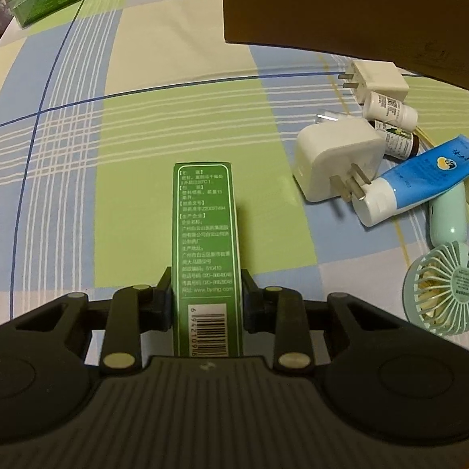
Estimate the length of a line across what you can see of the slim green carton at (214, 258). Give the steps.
Actual size ≈ 2.9 cm
Endpoints: (171, 260), (239, 258)
Size in the image = √((239 − 171)² + (260 − 258)²) = 68 px
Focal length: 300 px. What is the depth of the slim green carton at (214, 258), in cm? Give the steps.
Distance = focal length × actual size / size in the image = 300 × 2.9 / 68 = 12.8 cm
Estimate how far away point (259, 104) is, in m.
0.243
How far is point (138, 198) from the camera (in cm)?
21.1
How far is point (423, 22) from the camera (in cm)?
19.6
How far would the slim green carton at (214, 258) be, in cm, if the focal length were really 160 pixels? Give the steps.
Distance = focal length × actual size / size in the image = 160 × 2.9 / 68 = 6.8 cm
